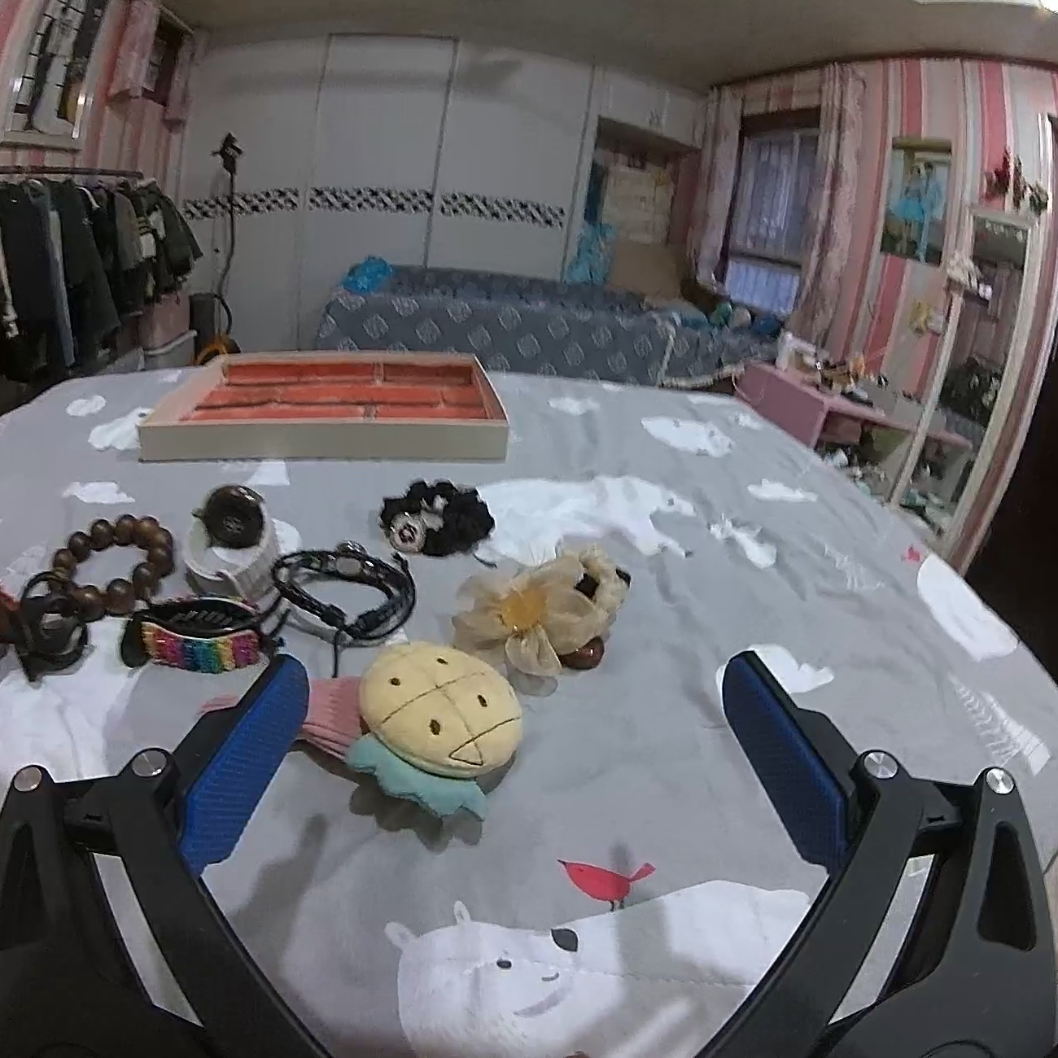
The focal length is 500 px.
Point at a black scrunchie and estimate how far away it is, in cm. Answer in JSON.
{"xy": [413, 523], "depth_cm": 30.4}
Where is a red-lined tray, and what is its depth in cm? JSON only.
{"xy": [260, 405], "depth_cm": 49.1}
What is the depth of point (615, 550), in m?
0.327
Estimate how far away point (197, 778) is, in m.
0.061
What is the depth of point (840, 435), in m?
1.750
